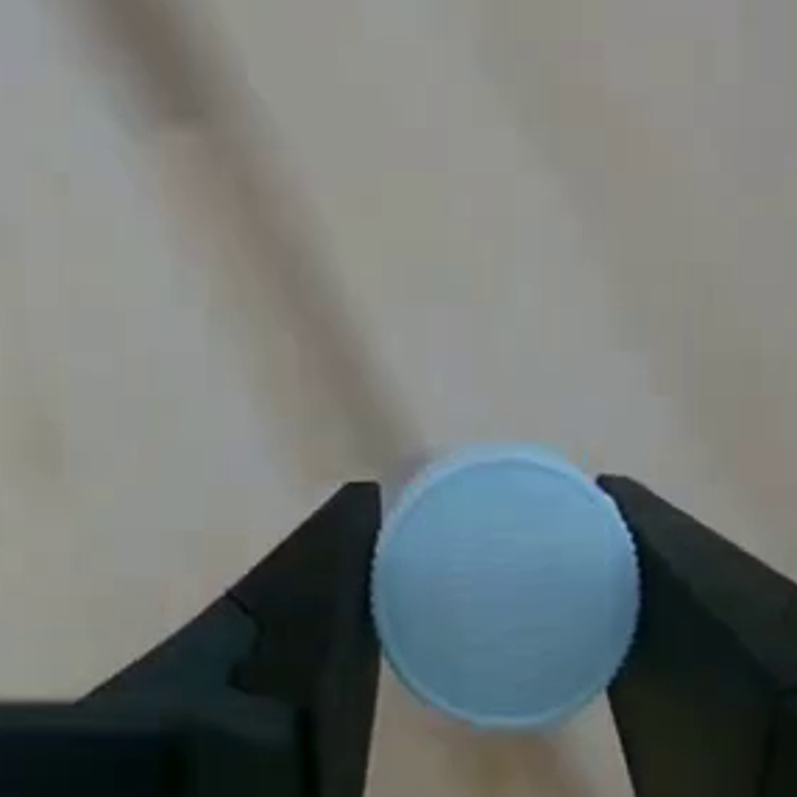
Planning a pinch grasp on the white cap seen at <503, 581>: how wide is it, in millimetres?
Just about 25 mm.
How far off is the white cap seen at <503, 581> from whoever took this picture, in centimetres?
Its depth is about 8.3 cm.
